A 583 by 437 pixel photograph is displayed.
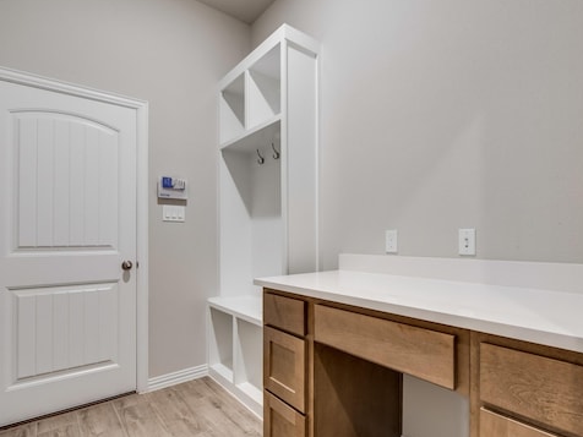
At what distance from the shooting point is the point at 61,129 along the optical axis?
2061mm

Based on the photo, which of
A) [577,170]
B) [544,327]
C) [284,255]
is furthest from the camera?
[284,255]

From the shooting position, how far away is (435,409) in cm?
148

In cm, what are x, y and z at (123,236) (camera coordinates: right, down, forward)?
(-113, 13, 223)

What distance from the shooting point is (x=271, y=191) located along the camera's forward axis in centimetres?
258

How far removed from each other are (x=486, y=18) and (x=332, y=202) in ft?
3.65

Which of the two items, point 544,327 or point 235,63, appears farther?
point 235,63

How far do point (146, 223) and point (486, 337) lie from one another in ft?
7.00

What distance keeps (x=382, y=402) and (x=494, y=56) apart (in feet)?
5.17

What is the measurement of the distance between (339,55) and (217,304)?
6.09 ft

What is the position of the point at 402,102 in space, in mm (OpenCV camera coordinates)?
(556, -579, 1692)

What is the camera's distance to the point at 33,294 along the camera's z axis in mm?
1935

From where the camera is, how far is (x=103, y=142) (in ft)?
7.21

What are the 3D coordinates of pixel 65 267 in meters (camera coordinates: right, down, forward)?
(-1.38, 0.30, 2.03)

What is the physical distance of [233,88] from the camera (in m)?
2.69

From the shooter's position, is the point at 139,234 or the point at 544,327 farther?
the point at 139,234

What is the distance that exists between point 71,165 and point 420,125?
2.03 metres

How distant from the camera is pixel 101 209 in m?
2.16

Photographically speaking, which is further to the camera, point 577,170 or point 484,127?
point 484,127

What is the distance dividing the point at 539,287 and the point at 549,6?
3.30 ft

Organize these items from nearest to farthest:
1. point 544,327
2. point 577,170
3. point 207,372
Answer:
1. point 544,327
2. point 577,170
3. point 207,372

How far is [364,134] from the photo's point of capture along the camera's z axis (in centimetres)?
187

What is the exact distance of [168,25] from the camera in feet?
8.29
